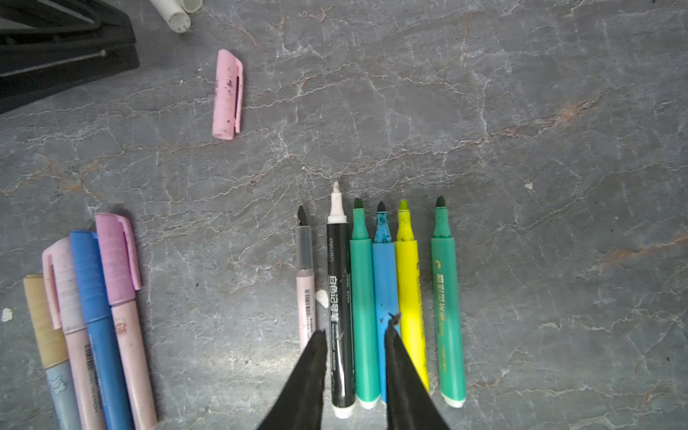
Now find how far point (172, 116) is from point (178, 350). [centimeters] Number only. 15.5
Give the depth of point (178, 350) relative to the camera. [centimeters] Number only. 16.6
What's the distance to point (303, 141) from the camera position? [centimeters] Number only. 17.6
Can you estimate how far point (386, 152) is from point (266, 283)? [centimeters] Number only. 12.1
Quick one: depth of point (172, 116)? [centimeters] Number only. 17.8
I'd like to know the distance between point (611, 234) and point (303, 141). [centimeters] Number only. 22.5
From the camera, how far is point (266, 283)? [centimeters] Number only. 16.9
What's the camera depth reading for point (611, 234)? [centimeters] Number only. 17.0
